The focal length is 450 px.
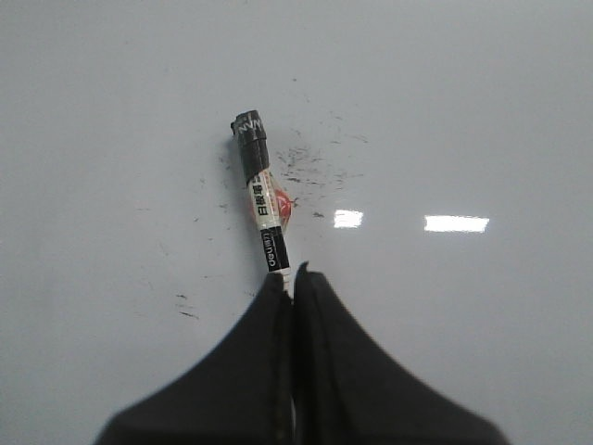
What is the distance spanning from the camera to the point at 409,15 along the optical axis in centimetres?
33.8

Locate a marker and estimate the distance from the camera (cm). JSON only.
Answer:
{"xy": [263, 203], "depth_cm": 30.0}

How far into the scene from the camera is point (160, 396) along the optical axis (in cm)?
6.1

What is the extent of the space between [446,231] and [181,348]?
204mm

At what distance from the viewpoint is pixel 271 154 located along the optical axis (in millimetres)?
330

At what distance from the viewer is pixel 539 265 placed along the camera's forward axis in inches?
12.63

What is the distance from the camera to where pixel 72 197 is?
1.072 ft

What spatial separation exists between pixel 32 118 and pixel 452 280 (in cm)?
32.2

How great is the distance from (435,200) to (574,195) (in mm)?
97

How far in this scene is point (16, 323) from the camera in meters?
0.322

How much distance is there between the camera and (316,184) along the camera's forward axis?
32.8 cm

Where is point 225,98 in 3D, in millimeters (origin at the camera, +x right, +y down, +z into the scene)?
(-53, -76, 333)

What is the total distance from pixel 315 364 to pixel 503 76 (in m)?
0.317

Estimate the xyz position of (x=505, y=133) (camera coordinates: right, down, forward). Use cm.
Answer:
(15.0, -5.0, 33.0)

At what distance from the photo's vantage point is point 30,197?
0.327 meters
